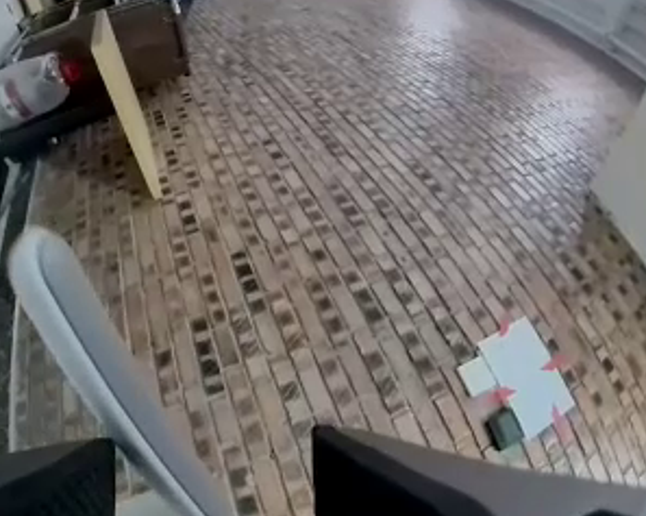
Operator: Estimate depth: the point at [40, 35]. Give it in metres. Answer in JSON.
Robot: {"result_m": 1.14}
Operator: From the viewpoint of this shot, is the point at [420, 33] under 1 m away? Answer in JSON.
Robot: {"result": false}
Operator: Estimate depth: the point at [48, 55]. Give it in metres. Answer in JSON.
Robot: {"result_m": 0.98}
